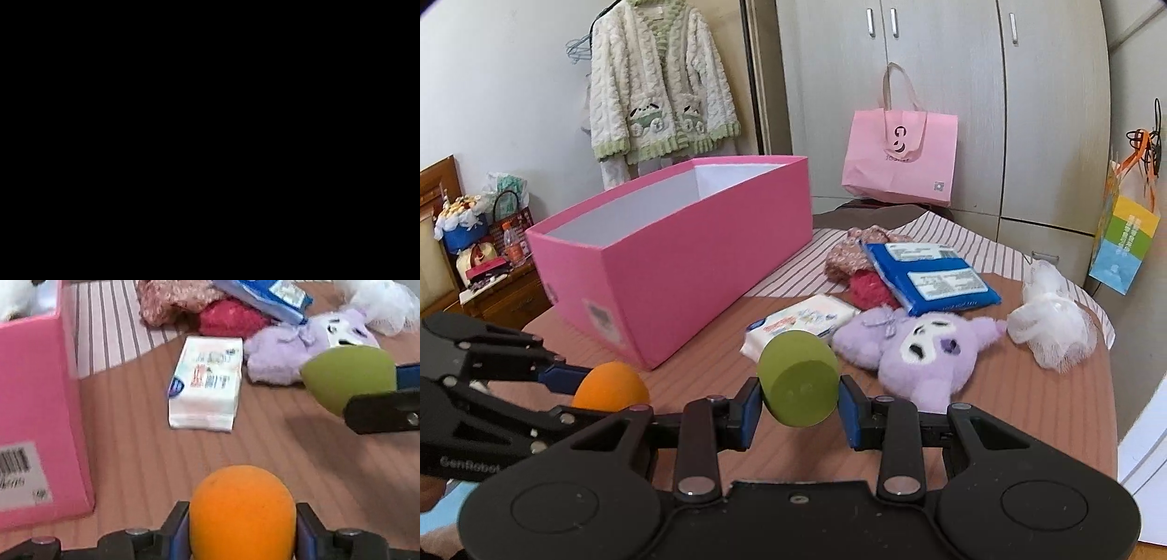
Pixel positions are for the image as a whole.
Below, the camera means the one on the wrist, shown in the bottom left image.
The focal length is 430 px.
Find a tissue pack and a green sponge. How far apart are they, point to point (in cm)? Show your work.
Tissue pack: at (204, 381), depth ≈ 27.0 cm
Green sponge: at (348, 381), depth ≈ 20.3 cm
Gap across the image ≈ 7.5 cm
Depth gap = 27.0 - 20.3 = 6.7 cm
Distance = √(gap across the image² + depth gap²) = √(7.5² + 6.7²) = 10.1 cm
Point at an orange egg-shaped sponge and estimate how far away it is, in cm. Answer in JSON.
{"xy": [242, 534], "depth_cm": 12.3}
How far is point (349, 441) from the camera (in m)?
0.268
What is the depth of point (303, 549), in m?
0.122
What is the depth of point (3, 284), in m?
0.298
